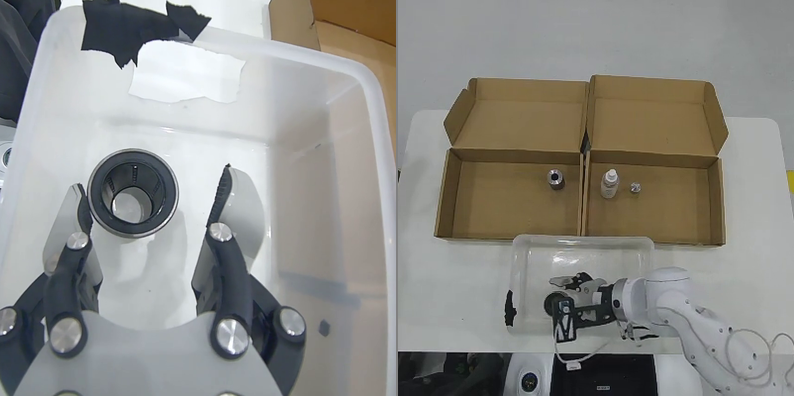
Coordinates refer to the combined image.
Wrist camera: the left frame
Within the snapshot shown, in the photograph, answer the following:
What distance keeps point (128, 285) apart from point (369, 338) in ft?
0.507

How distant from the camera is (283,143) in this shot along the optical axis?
0.214m

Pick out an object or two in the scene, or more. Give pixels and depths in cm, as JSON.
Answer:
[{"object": "black-rimmed linear bearing", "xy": [133, 200], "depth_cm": 18.1}, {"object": "translucent bin", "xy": [376, 100], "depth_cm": 14.1}]

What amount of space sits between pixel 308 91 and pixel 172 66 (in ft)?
0.397

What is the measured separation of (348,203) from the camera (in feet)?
0.490

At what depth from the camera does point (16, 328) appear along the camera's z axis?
0.058 meters

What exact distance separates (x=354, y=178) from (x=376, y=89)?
0.056 m

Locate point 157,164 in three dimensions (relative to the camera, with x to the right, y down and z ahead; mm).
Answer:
(-24, -19, 123)

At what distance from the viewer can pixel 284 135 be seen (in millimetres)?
211

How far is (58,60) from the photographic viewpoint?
0.101m

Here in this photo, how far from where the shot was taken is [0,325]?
0.058m

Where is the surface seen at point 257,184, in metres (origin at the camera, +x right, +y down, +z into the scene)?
(0.055, -0.013, 0.221)

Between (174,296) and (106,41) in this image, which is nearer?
(106,41)

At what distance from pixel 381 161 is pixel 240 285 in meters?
0.118

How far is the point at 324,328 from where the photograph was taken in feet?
0.506

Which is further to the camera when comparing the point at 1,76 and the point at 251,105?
the point at 1,76

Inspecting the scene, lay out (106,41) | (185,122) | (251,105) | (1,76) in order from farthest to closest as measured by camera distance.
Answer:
1. (1,76)
2. (185,122)
3. (251,105)
4. (106,41)

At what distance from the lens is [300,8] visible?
0.207 metres
